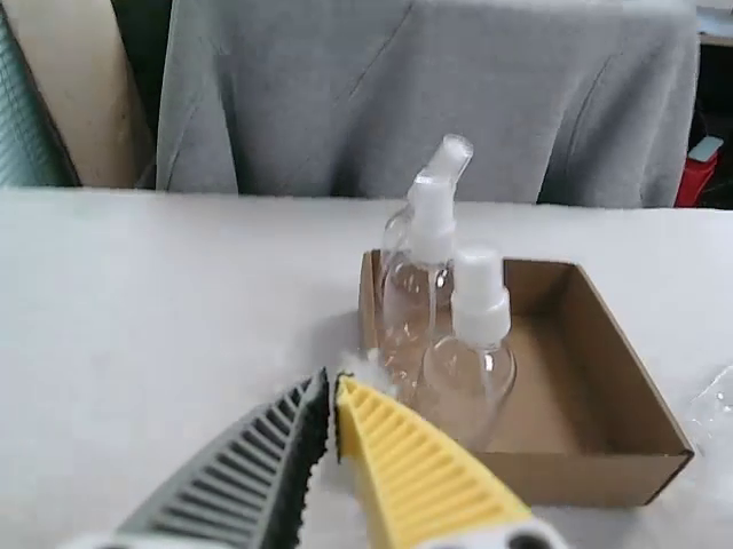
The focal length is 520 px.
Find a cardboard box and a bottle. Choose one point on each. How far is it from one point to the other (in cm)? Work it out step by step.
Cardboard box: pixel (589, 435), depth ≈ 30.3 cm
Bottle: pixel (447, 166), depth ≈ 26.6 cm
Difference across the image ≈ 17.4 cm
Depth difference = 30.3 - 26.6 = 3.7 cm
Distance = sqrt(difference across the image^2 + depth difference^2) = sqrt(17.4^2 + 3.7^2) = 17.8 cm
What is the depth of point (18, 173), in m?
1.09
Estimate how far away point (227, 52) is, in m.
0.43
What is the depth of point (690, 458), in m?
0.24
